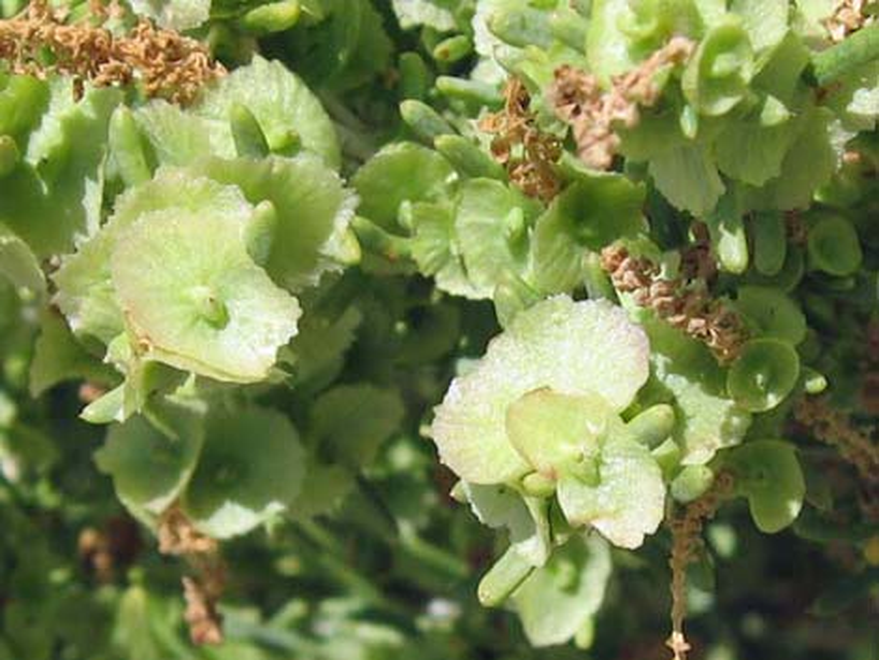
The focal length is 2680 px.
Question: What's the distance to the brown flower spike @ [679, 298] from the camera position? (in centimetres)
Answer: Its depth is about 17.0 cm.

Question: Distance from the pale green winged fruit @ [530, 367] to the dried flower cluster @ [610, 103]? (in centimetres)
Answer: About 1.9 cm.

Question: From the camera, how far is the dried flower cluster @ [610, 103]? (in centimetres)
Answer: The dried flower cluster @ [610, 103] sits about 15.6 cm away.

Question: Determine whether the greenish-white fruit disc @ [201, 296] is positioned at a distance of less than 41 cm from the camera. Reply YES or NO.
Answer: YES

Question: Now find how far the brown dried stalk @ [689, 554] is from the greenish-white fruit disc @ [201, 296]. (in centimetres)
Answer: Roughly 3.8 cm.

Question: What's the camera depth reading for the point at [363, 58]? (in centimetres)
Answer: I'd say 18.8 cm.

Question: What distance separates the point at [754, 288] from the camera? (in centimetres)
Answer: Its depth is about 17.3 cm.

